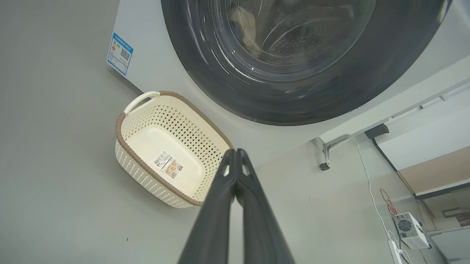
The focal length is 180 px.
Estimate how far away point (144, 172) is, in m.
0.368
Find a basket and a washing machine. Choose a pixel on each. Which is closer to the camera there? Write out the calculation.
Basket: at (172, 145), depth ≈ 56.7 cm
Washing machine: at (283, 65), depth ≈ 42.6 cm
Depths: 42.6 < 56.7
Answer: washing machine
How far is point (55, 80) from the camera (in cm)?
45.2
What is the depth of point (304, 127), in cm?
46.9
